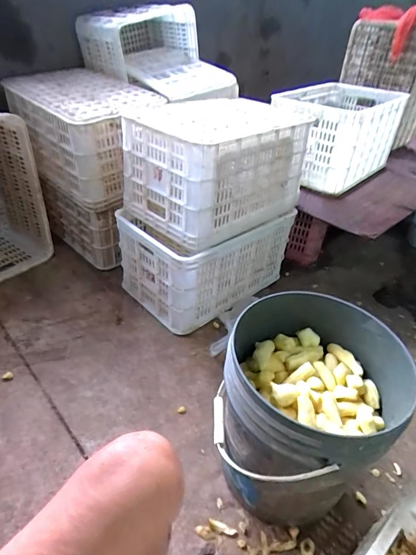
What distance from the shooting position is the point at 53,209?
1.388 m

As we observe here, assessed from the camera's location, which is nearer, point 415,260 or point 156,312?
point 156,312

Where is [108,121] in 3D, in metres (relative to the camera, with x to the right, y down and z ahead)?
(-0.282, -0.443, 1.010)

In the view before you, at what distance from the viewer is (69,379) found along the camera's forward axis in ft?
3.117

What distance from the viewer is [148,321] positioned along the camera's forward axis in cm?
114.6

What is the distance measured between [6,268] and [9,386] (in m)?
0.533

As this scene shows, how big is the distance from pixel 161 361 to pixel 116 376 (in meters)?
0.132

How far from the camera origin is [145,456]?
31.4 centimetres

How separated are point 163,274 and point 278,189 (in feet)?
1.491

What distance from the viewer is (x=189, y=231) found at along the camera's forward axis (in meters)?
0.959

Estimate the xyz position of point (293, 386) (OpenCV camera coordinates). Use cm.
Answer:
(15.2, 19.4, 63.4)

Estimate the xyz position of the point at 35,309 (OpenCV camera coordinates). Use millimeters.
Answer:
(-556, 102, 1147)

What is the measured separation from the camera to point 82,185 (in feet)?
3.790

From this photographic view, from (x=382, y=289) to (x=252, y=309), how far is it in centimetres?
91.9

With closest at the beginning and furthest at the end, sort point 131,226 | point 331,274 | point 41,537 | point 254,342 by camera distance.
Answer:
point 41,537, point 254,342, point 131,226, point 331,274

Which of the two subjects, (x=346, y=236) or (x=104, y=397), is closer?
(x=104, y=397)

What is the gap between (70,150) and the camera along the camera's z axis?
1079 mm

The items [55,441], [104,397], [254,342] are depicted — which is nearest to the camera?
[254,342]

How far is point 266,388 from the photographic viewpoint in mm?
646

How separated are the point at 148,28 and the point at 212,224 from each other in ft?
3.384

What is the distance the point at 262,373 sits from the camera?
662 mm

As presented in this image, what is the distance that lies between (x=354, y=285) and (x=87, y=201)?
3.323 ft

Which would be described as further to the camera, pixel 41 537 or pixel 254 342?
pixel 254 342
